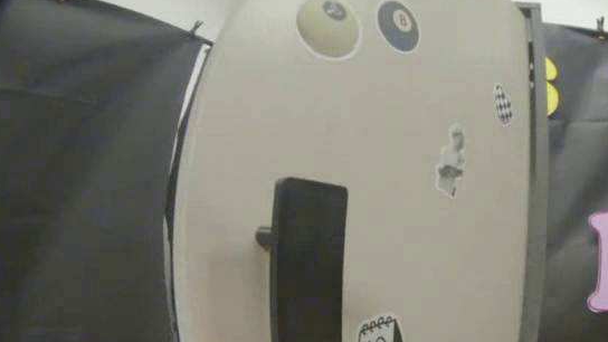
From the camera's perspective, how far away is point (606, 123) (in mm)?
726

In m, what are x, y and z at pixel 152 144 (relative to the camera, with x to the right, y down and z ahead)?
(-0.552, -0.133, 1.231)

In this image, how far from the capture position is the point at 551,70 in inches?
33.08

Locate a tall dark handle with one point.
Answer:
[306, 291]

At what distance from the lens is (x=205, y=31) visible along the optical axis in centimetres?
145.5

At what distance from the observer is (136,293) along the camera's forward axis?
1.063 metres

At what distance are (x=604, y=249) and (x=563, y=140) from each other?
352mm

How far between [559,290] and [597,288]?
10.3 centimetres

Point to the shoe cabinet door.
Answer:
(395, 201)

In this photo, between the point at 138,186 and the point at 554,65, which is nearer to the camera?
the point at 554,65

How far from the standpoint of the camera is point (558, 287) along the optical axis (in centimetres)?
68.4

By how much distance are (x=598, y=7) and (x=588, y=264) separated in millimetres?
985

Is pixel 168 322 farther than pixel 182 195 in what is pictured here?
Yes

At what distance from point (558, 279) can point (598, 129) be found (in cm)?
48.7

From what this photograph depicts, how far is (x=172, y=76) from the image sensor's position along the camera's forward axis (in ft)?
4.311

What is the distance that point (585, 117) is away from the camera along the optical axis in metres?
0.761

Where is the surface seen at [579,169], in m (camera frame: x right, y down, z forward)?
(0.679, -0.038, 0.739)

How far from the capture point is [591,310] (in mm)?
618
